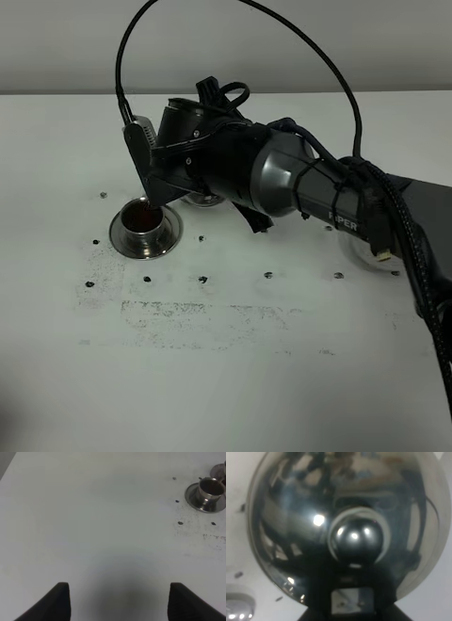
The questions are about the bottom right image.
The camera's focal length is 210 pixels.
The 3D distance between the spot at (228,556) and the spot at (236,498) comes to 7 cm.
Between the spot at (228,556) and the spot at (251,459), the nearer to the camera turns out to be the spot at (251,459).
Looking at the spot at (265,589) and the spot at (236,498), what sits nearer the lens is the spot at (236,498).
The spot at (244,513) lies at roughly 21 cm from the camera.
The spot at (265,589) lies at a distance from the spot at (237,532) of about 12 cm.
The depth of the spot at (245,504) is 20 cm.
